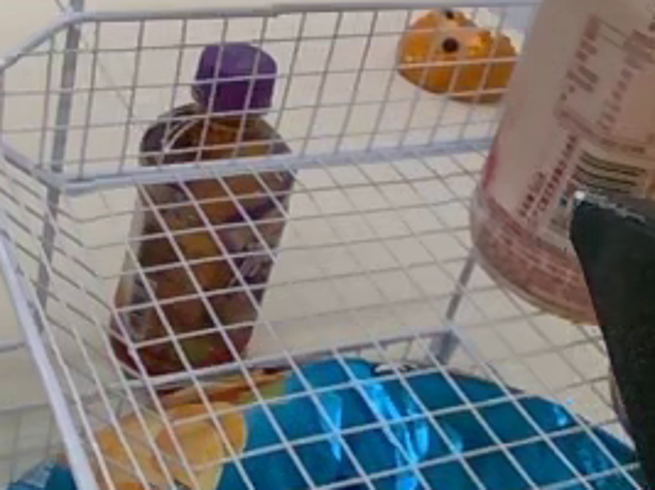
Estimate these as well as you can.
How far is the spot at pixel (383, 464) from me, looking through this camera? Reply in plain English.
=> Measured from the camera, the spot at pixel (383, 464) is 11.4in away.
how far is it the spot at pixel (383, 464) to the spot at pixel (624, 351)
Reply in plain English.
=> Going straight from the spot at pixel (383, 464) to the spot at pixel (624, 351) covers 7.7in.
Next, the distance between the spot at pixel (219, 474) and the spot at pixel (87, 476). Reply in plain English.
=> The distance of the spot at pixel (219, 474) from the spot at pixel (87, 476) is about 4.6in.
